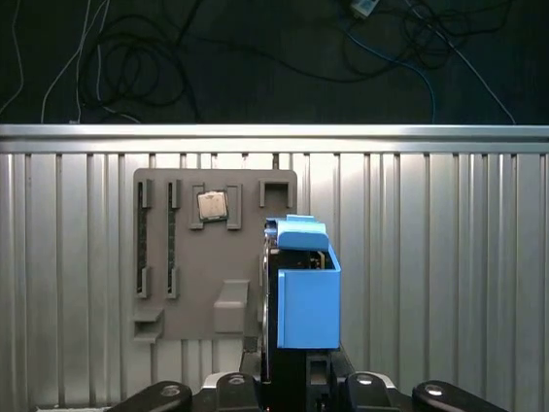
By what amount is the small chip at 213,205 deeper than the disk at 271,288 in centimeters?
35.3 cm.
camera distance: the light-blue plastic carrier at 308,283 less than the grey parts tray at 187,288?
Yes.
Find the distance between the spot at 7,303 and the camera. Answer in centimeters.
49.0 cm.
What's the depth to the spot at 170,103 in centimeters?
134.2 cm.
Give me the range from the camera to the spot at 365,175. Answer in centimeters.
50.5 cm.
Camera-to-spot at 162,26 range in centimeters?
133.6 cm.
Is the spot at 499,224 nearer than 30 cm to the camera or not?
No.
